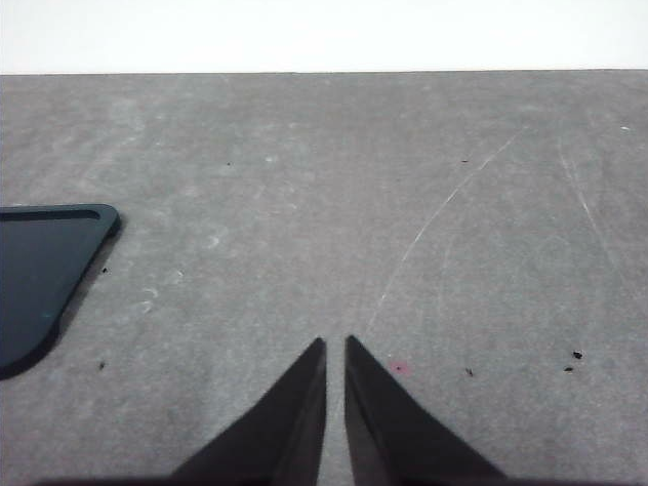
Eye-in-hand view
For point x=122, y=73 and point x=357, y=296, how much farther from the camera is the first?
37.3 centimeters
distance point x=268, y=254 and the black tray at pixel x=43, y=273
14.6 centimeters
Find the distance between point x=12, y=308 and point x=357, y=296.
20.9 centimeters
point x=529, y=420 or the black tray at pixel x=43, y=273 nearer to camera
point x=529, y=420
